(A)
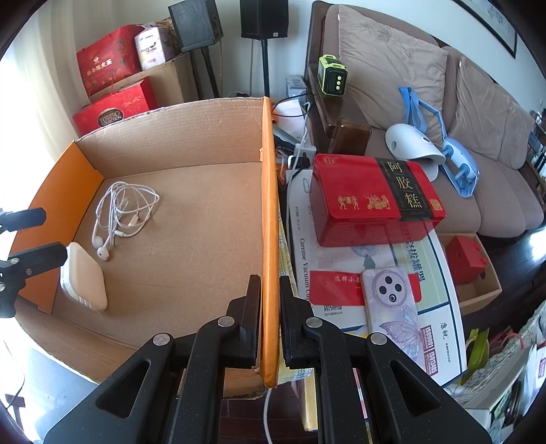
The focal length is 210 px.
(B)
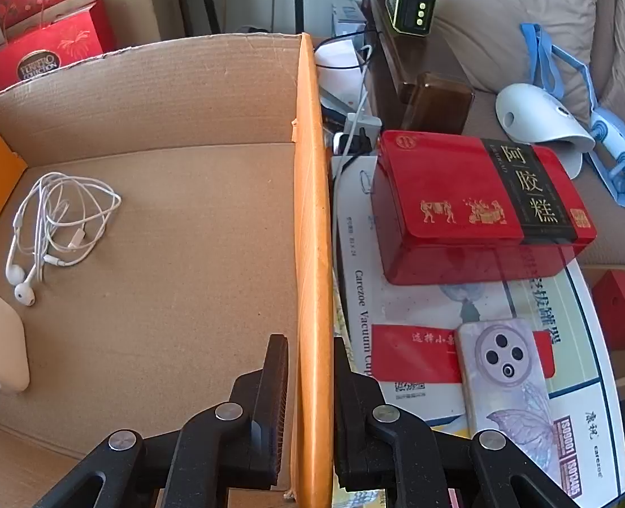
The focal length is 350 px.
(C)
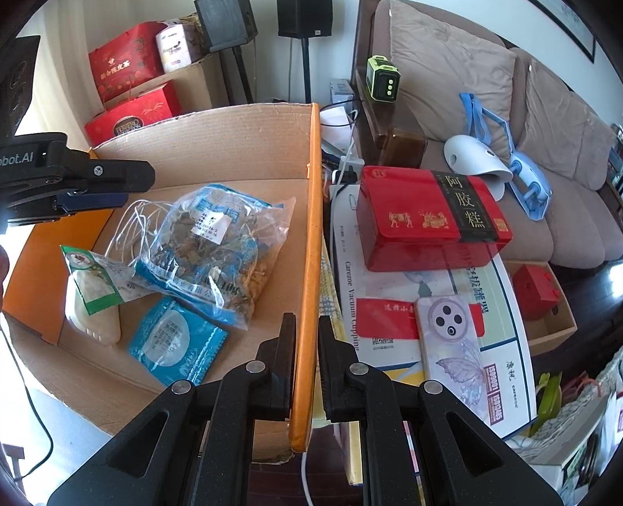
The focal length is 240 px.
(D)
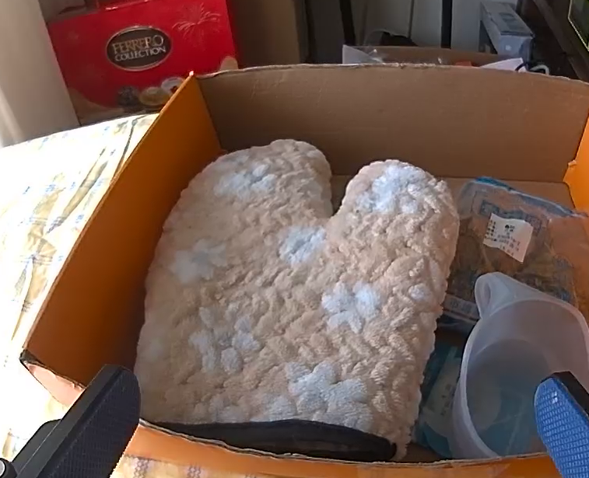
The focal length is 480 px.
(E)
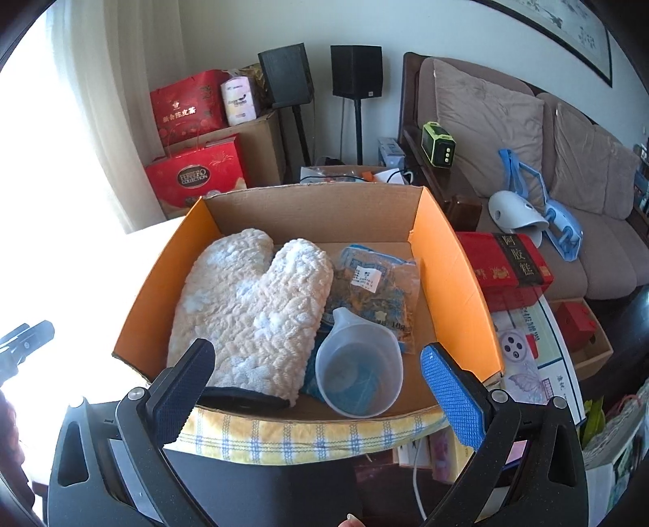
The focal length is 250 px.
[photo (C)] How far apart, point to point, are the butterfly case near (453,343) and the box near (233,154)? roughly 12.5 inches
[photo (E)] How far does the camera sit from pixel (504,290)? Looks like 11.5 inches.
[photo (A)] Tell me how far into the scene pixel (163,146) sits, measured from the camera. It's 9.1 inches away.
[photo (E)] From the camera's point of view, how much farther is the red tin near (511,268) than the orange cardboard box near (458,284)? It's 4.3 inches deeper.
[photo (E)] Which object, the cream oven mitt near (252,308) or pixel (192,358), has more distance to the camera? The cream oven mitt near (252,308) sits farther back.
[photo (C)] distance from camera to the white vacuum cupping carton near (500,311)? Its depth is about 9.9 inches.
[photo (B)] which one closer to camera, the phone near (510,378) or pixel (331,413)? Pixel (331,413) is in front.
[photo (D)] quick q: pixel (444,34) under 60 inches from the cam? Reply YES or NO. YES
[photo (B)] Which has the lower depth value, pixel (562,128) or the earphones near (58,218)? I'd say the earphones near (58,218).
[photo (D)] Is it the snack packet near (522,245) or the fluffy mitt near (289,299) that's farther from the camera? It would be the snack packet.
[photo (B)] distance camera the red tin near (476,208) About 9.6 inches.
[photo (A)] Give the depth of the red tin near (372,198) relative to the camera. It's roughly 9.5 inches from the lens.
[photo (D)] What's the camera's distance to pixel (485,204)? That's 10.7 inches.
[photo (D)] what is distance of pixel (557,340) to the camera Around 7.2 inches.
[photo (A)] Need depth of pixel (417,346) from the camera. About 7.3 inches.
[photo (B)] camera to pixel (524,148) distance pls Around 11.4 inches.
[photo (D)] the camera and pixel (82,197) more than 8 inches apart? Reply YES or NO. YES
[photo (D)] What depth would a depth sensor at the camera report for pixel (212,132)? It's 13.7 inches away.
